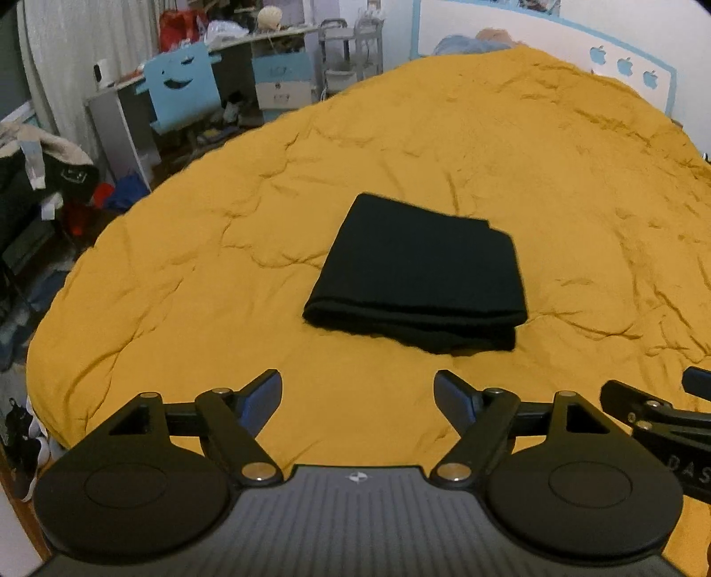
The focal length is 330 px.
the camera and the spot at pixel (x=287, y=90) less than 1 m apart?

no

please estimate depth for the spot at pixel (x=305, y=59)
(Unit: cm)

It's about 148.8 cm away.

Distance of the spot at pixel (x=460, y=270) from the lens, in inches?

Its depth is about 13.4 in.

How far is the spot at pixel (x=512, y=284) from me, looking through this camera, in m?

Roughly 0.327 m from the viewpoint.

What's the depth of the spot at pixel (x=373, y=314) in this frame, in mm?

310 mm, roughly.

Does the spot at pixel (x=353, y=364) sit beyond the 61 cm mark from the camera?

no

